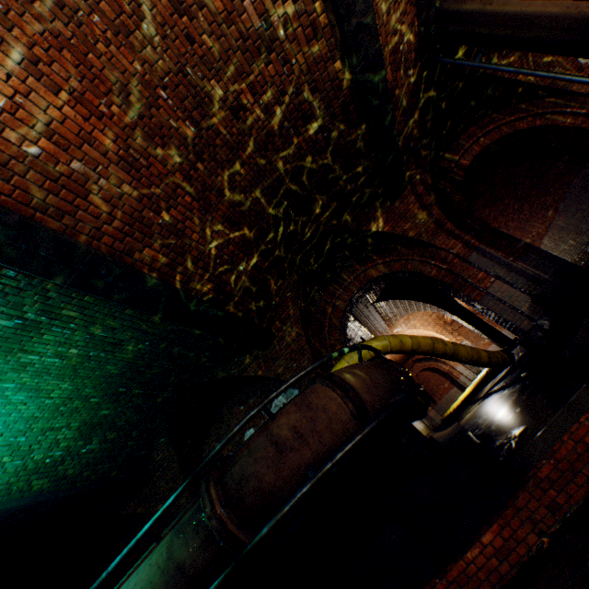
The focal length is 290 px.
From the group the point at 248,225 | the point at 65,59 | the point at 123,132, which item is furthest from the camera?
the point at 248,225

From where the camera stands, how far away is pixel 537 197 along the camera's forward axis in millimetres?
10680

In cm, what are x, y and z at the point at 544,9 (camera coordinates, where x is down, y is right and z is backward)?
(-403, 354, -417)

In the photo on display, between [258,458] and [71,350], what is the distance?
3506mm

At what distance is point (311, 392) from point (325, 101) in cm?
460

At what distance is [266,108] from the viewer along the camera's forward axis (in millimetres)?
4457

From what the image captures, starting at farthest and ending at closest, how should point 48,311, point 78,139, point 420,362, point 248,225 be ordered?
point 420,362
point 248,225
point 48,311
point 78,139

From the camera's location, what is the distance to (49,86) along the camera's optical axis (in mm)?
2932

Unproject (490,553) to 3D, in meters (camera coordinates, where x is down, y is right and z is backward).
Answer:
(3.37, 2.54, -3.83)

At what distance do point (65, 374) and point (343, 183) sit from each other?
6.34 meters

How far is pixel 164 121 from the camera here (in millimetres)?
3771

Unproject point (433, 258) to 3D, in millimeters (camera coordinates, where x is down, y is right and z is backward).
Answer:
(-933, 3580, -7562)

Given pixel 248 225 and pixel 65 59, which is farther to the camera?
pixel 248 225

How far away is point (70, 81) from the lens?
3021 mm

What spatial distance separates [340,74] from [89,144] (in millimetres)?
3753

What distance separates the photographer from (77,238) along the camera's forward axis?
11.9 ft

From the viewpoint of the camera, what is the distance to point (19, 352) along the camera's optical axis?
4.26 m

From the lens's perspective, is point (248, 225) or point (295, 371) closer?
point (248, 225)

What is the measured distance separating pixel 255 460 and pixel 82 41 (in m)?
4.89

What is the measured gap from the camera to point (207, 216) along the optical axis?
4.87m

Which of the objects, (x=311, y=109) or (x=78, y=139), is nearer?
(x=78, y=139)

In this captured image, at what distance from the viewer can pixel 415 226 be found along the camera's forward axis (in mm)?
7625

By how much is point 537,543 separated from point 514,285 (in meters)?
4.77
